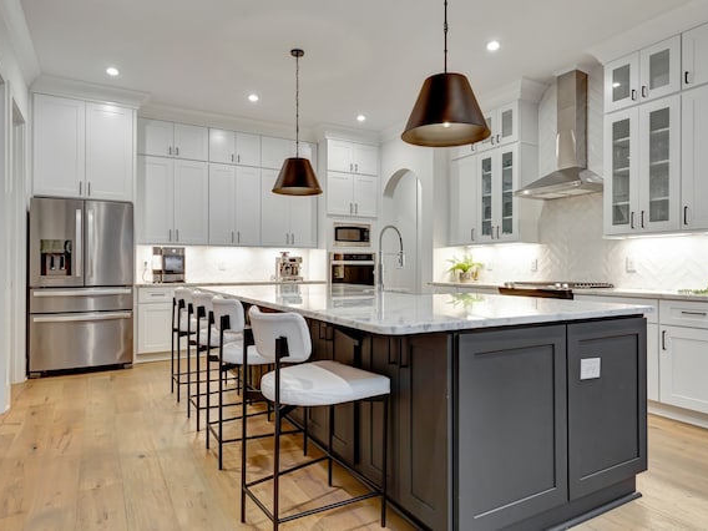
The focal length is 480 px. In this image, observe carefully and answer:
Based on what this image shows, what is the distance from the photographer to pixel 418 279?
6244 millimetres

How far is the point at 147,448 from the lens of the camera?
114 inches

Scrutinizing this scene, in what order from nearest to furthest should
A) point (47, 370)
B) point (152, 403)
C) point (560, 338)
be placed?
point (560, 338) → point (152, 403) → point (47, 370)

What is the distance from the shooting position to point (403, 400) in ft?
6.45

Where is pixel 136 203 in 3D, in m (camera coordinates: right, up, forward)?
(-2.48, 0.70, 5.57)

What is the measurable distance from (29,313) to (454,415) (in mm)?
4509

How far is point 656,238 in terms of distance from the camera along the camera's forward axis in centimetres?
400

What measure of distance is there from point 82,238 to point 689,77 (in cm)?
537

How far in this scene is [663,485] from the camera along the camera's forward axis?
237 centimetres

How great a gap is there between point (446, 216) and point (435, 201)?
0.25 meters

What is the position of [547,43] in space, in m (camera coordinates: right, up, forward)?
(1.60, 1.84, 3.97)

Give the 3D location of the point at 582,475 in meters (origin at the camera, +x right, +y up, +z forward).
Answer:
(0.97, -0.89, 2.04)

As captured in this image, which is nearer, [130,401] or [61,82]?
[130,401]

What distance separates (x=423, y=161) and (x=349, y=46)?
2.19m

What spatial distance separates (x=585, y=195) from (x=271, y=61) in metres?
3.17

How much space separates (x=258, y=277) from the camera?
6.62 metres

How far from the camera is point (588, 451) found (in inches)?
81.3

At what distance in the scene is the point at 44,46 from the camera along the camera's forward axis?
13.5 feet

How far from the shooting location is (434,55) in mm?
4195

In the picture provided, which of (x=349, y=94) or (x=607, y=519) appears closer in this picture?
(x=607, y=519)

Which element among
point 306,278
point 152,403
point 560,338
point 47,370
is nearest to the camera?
point 560,338

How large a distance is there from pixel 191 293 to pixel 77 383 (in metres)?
1.92
